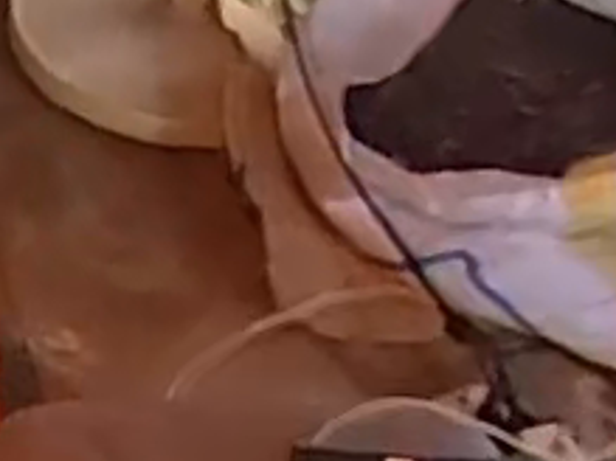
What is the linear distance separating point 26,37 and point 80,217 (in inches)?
6.64

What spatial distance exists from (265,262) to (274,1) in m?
0.27

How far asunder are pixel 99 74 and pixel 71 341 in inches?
10.32

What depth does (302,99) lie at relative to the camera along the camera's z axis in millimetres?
1367

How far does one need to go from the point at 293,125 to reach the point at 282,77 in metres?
0.05

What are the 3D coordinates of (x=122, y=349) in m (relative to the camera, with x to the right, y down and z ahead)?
(-0.139, 0.090, 1.226)

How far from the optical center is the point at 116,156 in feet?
4.45

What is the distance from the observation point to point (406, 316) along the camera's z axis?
4.159ft

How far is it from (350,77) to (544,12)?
0.18 metres

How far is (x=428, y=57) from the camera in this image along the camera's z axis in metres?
1.38

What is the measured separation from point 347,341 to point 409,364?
0.171 ft

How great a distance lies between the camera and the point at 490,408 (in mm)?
1185

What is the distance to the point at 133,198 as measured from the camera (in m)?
1.34

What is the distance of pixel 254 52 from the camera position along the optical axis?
136.9 cm

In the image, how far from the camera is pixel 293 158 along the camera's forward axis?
4.430 feet

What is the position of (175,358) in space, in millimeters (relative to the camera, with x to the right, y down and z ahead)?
(-99, 96, 1231)

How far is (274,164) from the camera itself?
1327 millimetres

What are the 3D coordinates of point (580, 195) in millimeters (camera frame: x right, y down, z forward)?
(181, -24, 1137)
